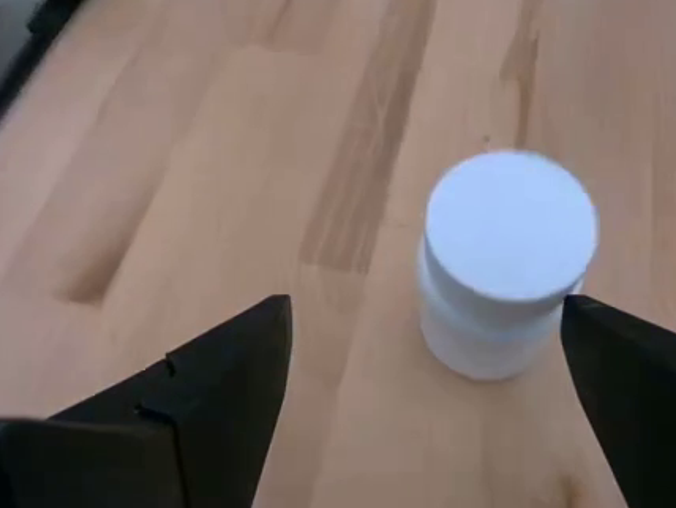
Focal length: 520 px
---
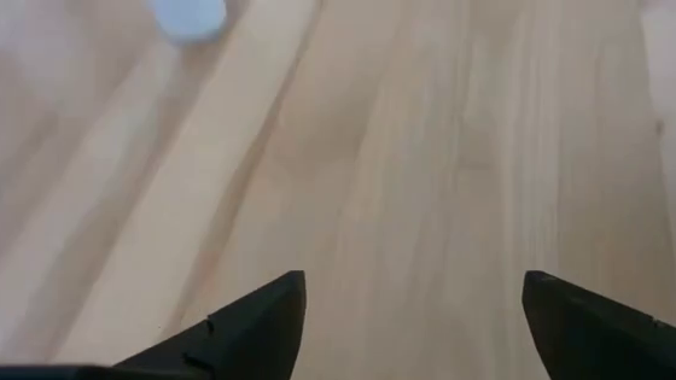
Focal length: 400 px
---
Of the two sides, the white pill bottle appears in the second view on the left.
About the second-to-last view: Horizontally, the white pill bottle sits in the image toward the right.
